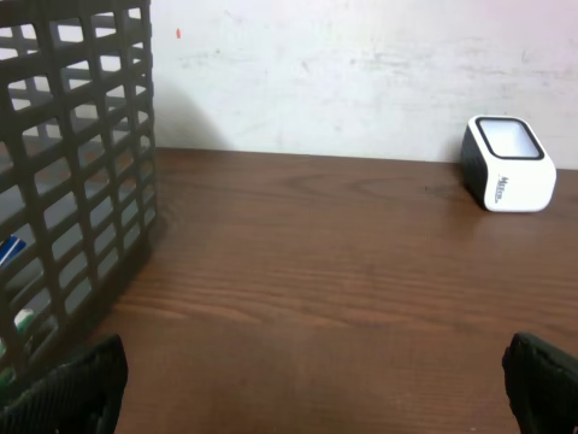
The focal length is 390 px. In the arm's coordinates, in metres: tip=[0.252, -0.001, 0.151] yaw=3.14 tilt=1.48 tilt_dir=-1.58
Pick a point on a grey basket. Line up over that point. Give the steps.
Grey basket: at (40, 113)
Going straight down, the gripper lands: below the picture
Error right in the picture: about -0.137 m
Error up in the picture: about 0.129 m
Picture right, in the arm's axes = (cos(yaw), sin(yaw)) = (cos(3.14), sin(3.14)) = (-1.000, 0.002)
Picture up, in the arm's axes = (-sin(yaw), cos(yaw)) = (-0.002, -1.000)
Move = error right * picture right + error up * picture up = -0.137 * (-1.000, 0.002) + 0.129 * (-0.002, -1.000) = (0.137, -0.129) m
Goal = tip + move = (0.252, -0.001) + (0.137, -0.129) = (0.389, -0.130) m
Length of the move = sqrt(0.137^2 + (-0.129)^2) = 0.188 m
Lined up already (within 0.02 m)? 0.188 >= 0.02, so no
